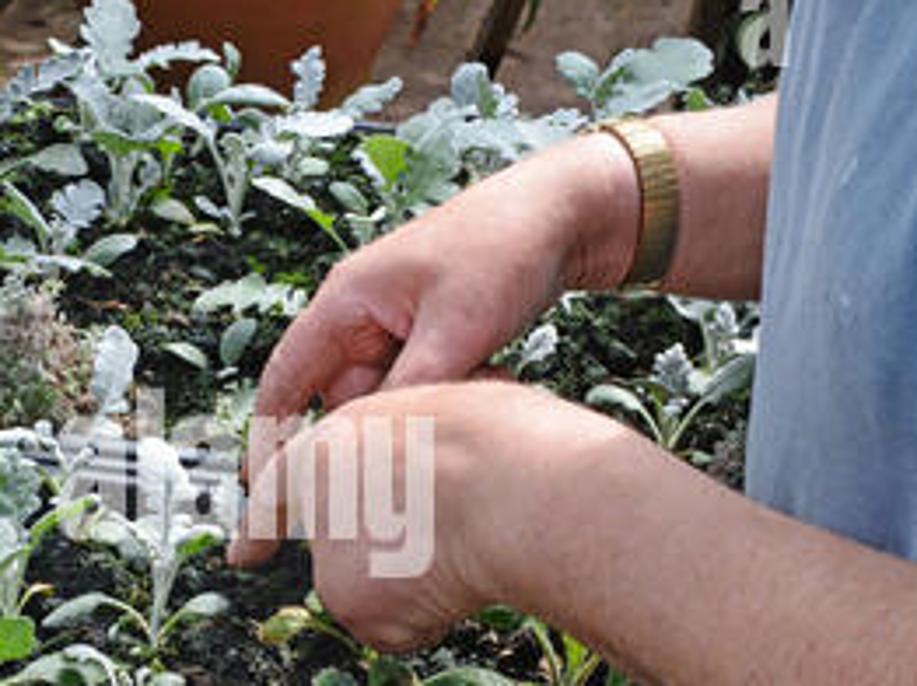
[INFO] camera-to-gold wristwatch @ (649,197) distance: 107.5 centimeters.
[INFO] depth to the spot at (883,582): 83.1 centimeters.
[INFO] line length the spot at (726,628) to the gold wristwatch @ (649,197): 28.2 centimeters.
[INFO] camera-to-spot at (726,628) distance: 84.2 centimeters.
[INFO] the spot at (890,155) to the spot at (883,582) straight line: 14.1 centimeters.
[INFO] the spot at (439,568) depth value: 91.2 centimeters.
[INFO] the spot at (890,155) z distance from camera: 87.6 centimeters.
